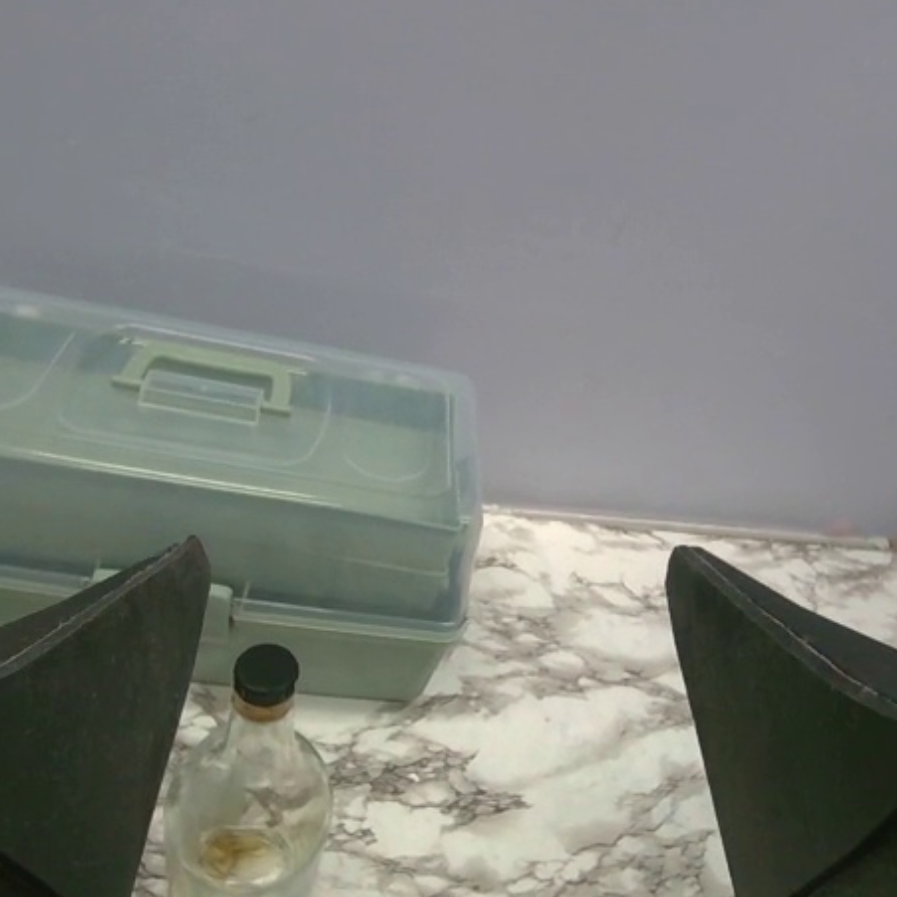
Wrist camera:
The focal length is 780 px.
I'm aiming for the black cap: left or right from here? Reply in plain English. In this image, the black cap sits on the gripper's left.
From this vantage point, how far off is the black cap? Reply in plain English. The black cap sits 0.339 m from the camera.
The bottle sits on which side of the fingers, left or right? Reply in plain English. The lateral correction needed for the bottle is to the left.
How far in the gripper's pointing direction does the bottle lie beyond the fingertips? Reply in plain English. Measured along the approach axis, the fingertips are short of the bottle by 0.041 m.
